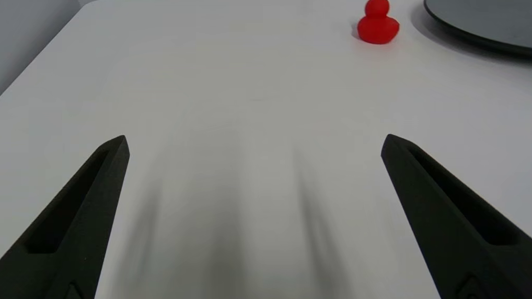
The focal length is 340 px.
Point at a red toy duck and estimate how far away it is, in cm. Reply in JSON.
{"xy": [377, 26], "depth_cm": 37.5}
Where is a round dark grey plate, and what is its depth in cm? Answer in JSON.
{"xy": [502, 12], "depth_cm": 41.0}
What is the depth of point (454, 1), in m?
0.42
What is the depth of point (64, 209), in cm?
8.6
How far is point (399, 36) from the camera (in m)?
0.40
